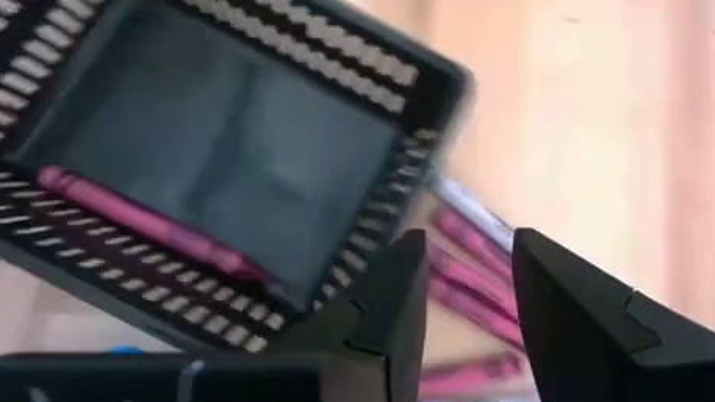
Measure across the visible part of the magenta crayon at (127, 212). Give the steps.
Real span ≈ 9.2 cm
Opposite edges: (42, 171), (267, 280)
Span in pixels = √((267 − 42)² + (280 − 171)²) = 250 px
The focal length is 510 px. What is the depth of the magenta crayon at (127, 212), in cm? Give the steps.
Distance from the camera = focal length × real span ÷ span in pixels = 510 × 9.2 ÷ 250 = 18.8 cm
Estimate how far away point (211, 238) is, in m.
0.19
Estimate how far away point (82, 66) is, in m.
0.20
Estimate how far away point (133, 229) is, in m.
0.19
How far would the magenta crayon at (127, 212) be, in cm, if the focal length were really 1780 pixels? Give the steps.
Distance from the camera = focal length × real span ÷ span in pixels = 1780 × 9.2 ÷ 250 = 65.5 cm
